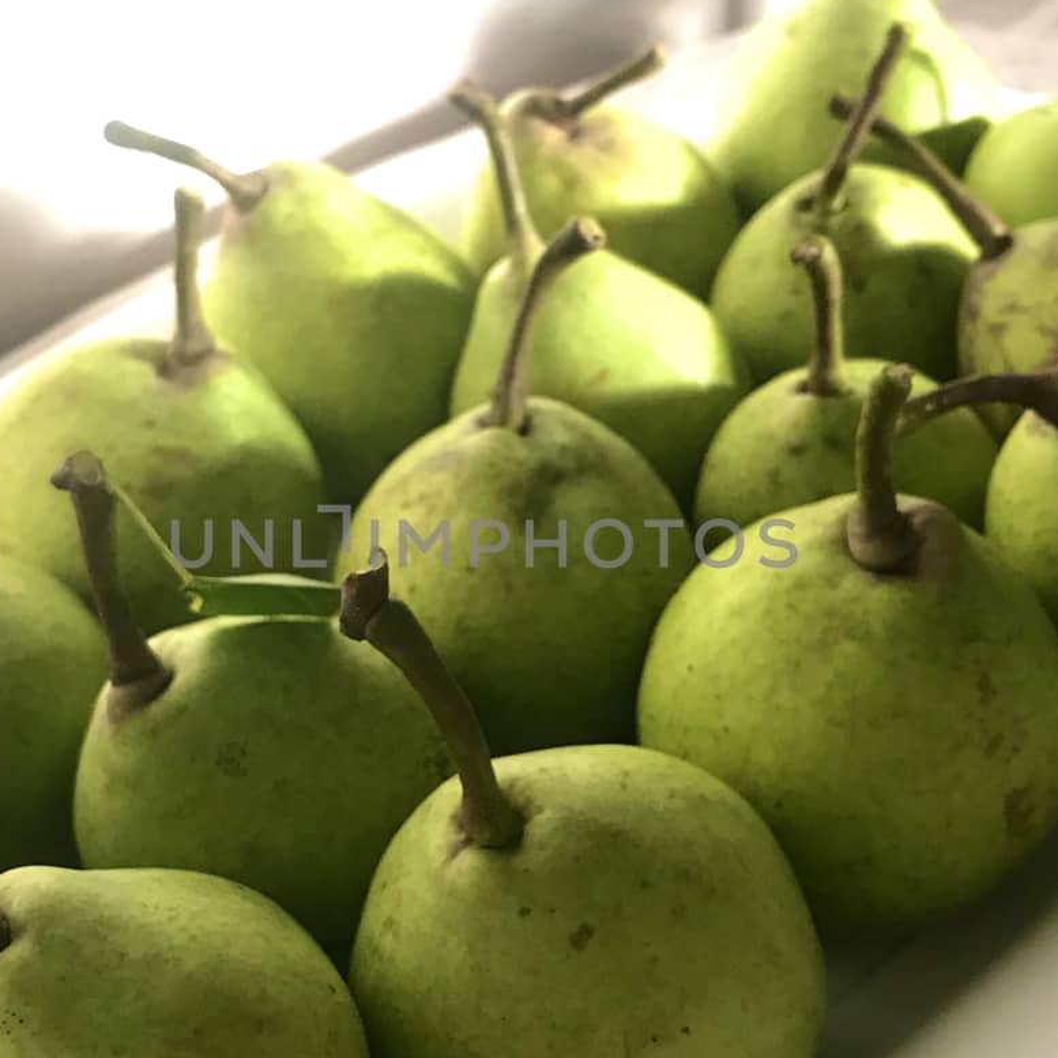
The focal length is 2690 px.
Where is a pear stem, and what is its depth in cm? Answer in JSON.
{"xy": [439, 699], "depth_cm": 28.4}
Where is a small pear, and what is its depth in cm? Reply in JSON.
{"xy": [578, 960], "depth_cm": 28.3}
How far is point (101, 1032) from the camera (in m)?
0.275
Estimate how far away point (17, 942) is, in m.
0.280
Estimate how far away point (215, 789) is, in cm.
31.3
